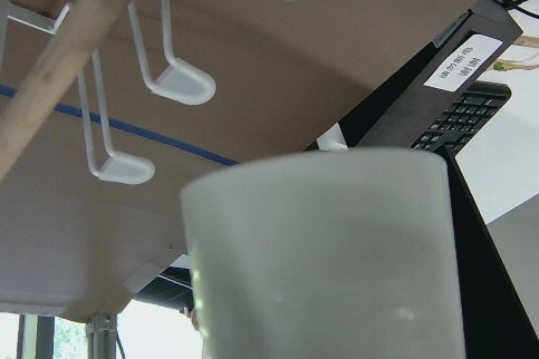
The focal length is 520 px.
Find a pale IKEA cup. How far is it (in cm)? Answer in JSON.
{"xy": [324, 256], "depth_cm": 8.8}
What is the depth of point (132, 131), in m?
0.47
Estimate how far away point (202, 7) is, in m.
0.38
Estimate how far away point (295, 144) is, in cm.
54.3
